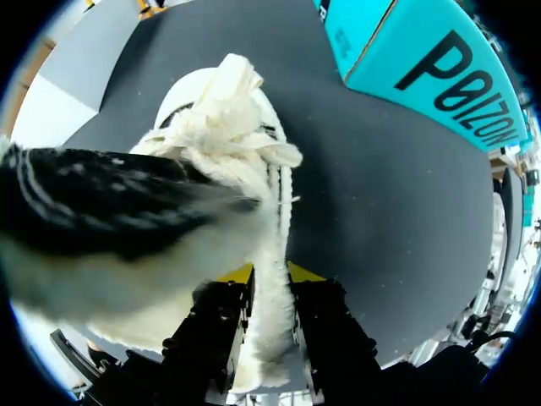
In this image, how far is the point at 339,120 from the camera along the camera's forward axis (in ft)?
0.47

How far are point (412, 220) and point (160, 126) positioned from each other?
263 millimetres

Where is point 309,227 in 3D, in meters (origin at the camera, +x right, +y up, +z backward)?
(0.030, -0.021, -0.138)

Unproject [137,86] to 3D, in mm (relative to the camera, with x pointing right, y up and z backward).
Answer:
(-167, 142, -142)

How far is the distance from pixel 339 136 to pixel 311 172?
0.144ft

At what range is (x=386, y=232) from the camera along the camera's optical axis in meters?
0.14

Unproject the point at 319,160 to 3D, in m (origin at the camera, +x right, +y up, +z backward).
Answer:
(0.040, 0.033, -0.141)

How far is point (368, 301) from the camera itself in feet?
0.45

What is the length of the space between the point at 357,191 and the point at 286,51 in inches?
6.60

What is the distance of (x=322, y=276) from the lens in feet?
0.45

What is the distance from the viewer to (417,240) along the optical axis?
0.14 metres

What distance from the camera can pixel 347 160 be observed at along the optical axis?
14.2cm

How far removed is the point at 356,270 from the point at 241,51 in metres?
0.25

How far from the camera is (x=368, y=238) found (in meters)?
0.14

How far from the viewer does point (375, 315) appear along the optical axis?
135 mm

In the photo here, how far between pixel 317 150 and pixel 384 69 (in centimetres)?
10.4

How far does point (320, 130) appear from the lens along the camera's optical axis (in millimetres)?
143

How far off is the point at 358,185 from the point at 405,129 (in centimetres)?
9.9
